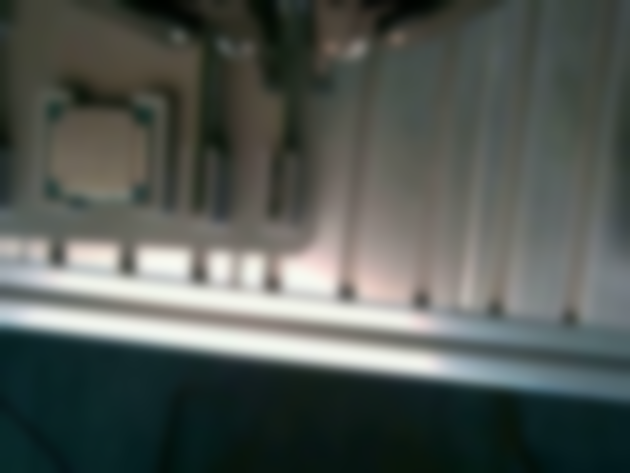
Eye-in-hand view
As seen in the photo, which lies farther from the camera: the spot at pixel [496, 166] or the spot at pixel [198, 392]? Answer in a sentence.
The spot at pixel [198, 392] is more distant.
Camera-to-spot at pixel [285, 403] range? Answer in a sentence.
Its depth is about 106.4 cm.
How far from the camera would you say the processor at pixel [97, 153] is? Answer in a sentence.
That's 18.6 cm.
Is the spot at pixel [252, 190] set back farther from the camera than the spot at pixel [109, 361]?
No.
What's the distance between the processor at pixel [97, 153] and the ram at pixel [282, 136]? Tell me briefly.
Best guess: 9.1 cm.
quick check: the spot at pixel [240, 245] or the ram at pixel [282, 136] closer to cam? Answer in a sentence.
Pretty sure it's the ram at pixel [282, 136].
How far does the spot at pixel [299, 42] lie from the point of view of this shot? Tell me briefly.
19.6 cm, roughly.
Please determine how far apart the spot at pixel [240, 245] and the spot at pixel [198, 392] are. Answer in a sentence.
I get 102.2 cm.
